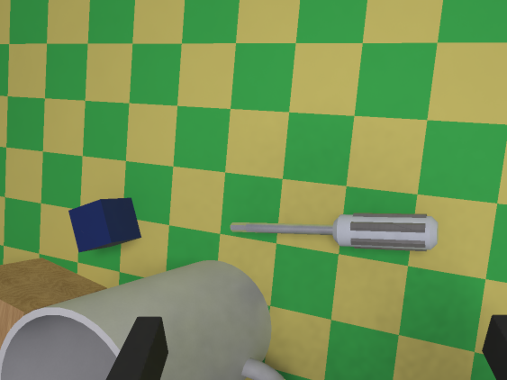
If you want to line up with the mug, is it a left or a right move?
Left, no doubt.
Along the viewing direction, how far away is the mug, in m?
0.193 metres, roughly.
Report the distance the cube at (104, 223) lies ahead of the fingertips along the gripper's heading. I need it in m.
I'd say 0.137 metres.
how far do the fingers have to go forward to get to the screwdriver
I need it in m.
I'd say 0.094 metres.
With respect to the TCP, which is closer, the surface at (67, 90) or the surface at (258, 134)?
The closer one is the surface at (258, 134).
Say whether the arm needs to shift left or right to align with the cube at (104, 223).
Easy: left.
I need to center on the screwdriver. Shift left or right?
For the screwdriver, it's right.
